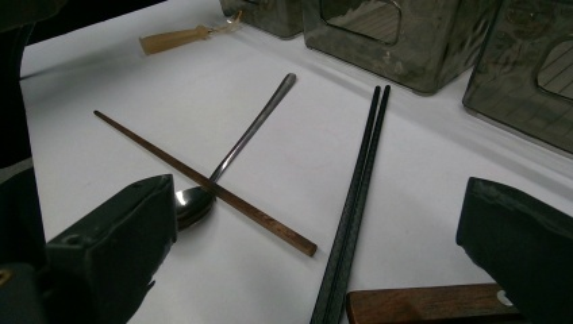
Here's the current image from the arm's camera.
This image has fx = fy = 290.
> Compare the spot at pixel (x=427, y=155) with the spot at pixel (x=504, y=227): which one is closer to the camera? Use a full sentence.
Measured from the camera, the closer of the spot at pixel (x=427, y=155) and the spot at pixel (x=504, y=227) is the spot at pixel (x=504, y=227).
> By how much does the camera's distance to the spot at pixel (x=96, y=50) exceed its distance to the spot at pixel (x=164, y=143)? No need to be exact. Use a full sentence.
The distance from the camera to the spot at pixel (x=96, y=50) minus the distance to the spot at pixel (x=164, y=143) comes out to 16 cm.
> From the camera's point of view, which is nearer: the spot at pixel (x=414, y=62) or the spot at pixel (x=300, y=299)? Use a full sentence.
Between the spot at pixel (x=300, y=299) and the spot at pixel (x=414, y=62), the nearer to the camera turns out to be the spot at pixel (x=300, y=299).
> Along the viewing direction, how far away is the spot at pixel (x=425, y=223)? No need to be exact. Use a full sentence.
In camera coordinates, the spot at pixel (x=425, y=223) has a depth of 15 cm.
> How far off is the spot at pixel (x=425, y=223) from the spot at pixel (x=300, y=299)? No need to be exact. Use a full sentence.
Between the spot at pixel (x=300, y=299) and the spot at pixel (x=425, y=223), the distance is 7 cm.
